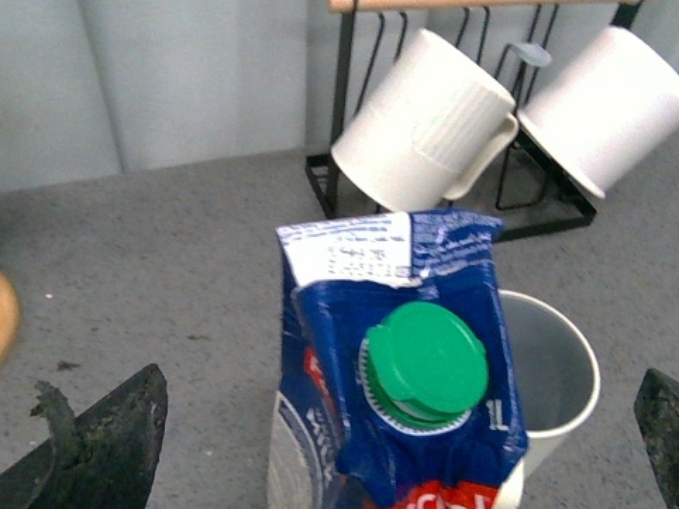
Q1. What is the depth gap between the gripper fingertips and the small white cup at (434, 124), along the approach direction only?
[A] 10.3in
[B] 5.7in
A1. A

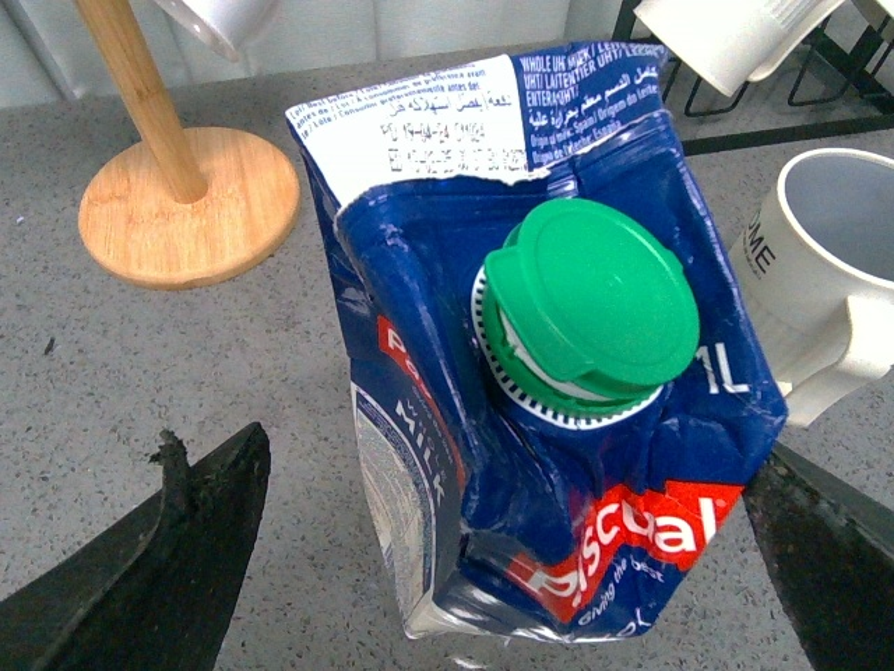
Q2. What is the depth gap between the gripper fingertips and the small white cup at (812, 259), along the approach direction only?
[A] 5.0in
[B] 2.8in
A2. A

